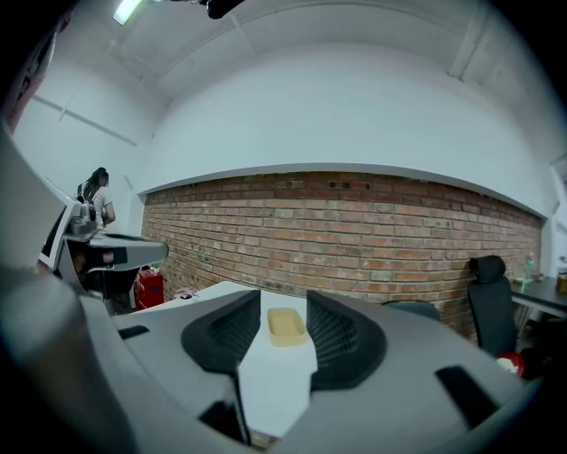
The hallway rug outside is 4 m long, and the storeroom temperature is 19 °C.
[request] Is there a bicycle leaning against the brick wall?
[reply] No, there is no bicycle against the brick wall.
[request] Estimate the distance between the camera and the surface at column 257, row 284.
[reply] 73.9cm
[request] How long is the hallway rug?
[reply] The hallway rug is 4 m long.
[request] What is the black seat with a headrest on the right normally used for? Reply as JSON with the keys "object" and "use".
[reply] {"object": "chair", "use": "sitting on"}
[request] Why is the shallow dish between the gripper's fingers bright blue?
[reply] It's pale yellow, not blue.
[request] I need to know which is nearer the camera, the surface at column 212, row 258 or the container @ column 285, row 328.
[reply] the container @ column 285, row 328
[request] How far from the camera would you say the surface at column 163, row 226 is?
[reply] 111.1cm
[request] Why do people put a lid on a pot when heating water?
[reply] A lid keeps heat in, so the water boils sooner.
